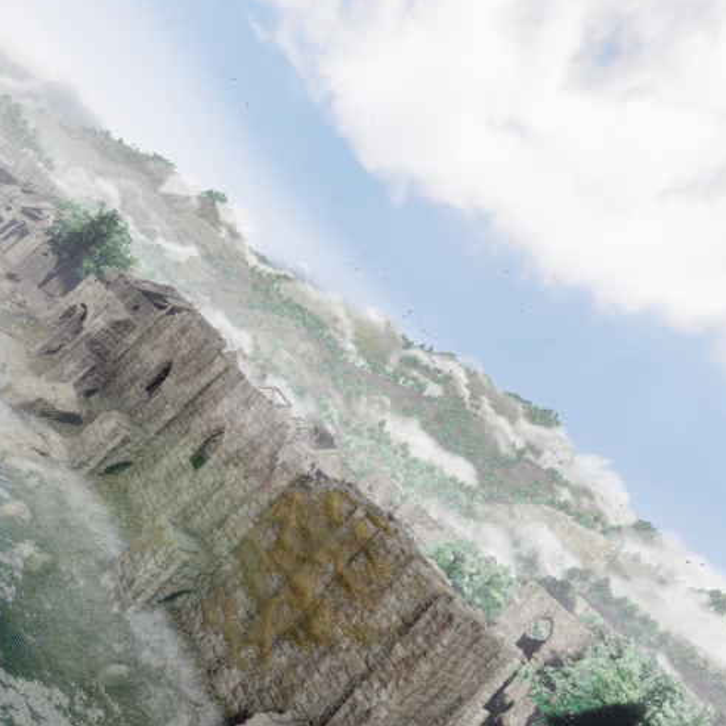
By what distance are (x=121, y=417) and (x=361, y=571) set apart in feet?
57.1

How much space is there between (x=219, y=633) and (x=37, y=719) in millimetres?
8010

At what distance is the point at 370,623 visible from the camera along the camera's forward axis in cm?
1867

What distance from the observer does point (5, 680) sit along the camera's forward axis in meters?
13.5

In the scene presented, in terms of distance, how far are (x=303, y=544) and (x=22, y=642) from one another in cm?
1083

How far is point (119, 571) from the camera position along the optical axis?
20.1 meters

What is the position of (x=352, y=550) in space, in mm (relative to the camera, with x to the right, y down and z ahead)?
(-538, 8004, 20137)

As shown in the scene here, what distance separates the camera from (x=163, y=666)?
18.2 metres

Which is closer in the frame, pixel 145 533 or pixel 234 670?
pixel 234 670

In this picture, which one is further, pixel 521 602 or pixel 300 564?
pixel 521 602

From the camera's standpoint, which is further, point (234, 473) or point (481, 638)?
point (234, 473)

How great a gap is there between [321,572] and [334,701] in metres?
4.50

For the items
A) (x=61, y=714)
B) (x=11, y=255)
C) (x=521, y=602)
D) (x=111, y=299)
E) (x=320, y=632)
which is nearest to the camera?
(x=61, y=714)

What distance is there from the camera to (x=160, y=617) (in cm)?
2049

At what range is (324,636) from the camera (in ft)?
62.0

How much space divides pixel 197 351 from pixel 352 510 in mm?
16834

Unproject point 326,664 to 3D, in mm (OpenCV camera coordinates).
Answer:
(-1522, 11751, 18330)

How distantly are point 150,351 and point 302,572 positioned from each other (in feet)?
70.1

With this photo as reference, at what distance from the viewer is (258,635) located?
19457 mm

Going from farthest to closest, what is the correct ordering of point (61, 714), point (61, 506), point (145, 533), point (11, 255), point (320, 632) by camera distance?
point (11, 255), point (61, 506), point (145, 533), point (320, 632), point (61, 714)

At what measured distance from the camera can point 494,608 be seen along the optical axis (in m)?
54.2

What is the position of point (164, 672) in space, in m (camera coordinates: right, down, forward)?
(-7.91, 12.27, 18.07)

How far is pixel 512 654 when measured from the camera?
27.7m
